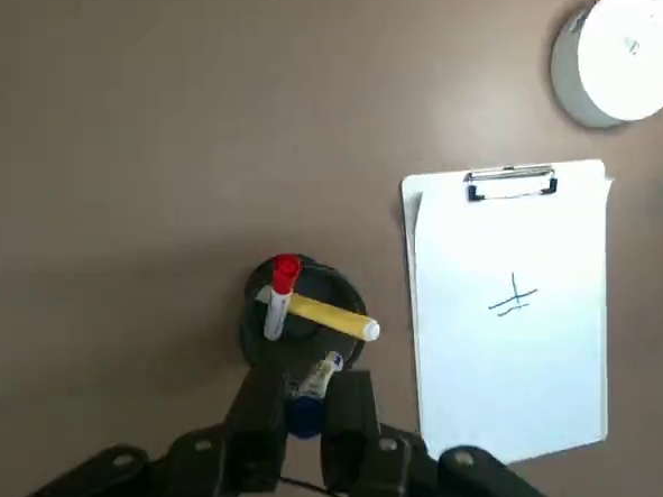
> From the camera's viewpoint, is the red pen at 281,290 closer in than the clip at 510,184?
yes
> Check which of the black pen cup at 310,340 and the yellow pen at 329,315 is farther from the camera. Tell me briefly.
The black pen cup, I'd say.
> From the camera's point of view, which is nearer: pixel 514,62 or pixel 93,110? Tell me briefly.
Pixel 93,110 sits closer.
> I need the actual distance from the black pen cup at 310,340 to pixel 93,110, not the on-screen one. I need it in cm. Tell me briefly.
Just about 26.1 centimetres.
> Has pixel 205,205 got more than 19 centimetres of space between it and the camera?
yes
